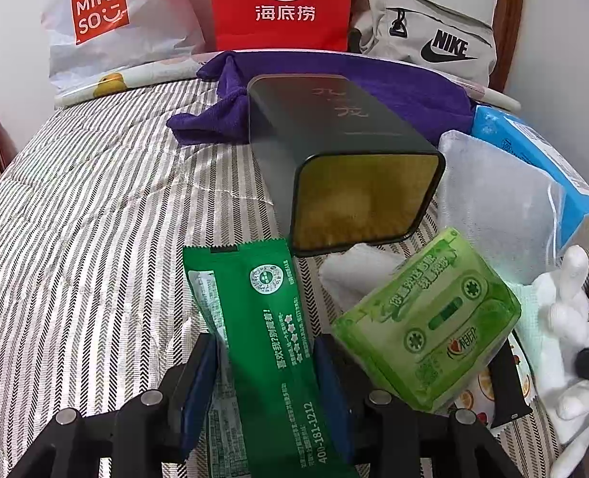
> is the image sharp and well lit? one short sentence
Yes, it's evenly lit and mostly sharp.
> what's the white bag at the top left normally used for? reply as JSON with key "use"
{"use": "carrying shopping or other items"}
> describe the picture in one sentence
A black gripper is at a green and white packet on a striped fabric surface, with a dark open-ended box, another green package, purple cloth and several bags around it.
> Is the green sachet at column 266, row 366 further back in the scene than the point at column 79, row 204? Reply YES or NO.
NO
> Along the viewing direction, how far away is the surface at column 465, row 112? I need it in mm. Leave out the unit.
332
